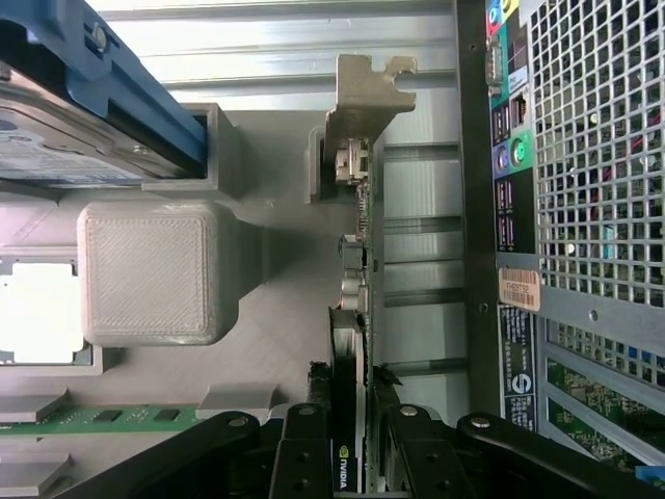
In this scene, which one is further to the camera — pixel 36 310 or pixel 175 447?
pixel 36 310

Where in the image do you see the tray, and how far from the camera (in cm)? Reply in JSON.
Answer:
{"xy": [281, 343], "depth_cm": 22.2}

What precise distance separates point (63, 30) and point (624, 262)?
15.4 cm

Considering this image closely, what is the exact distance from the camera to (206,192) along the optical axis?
0.185 meters

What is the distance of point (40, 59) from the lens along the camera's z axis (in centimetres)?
7.7

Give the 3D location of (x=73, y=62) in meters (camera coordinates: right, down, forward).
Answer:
(-0.053, -0.039, 0.082)

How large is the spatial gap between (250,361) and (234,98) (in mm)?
143

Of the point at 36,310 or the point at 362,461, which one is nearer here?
the point at 362,461

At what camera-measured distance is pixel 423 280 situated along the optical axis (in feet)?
0.749

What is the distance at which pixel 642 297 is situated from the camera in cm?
11.8

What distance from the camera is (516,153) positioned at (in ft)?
0.603

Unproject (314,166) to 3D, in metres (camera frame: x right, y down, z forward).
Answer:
(-0.008, -0.039, 0.184)

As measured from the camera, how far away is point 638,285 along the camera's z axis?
0.389 feet

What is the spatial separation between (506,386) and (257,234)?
15.2 cm

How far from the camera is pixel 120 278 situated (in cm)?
7.8

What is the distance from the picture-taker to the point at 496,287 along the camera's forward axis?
209mm

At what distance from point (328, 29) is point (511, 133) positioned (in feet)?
0.372

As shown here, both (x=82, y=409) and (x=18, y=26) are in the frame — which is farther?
(x=82, y=409)
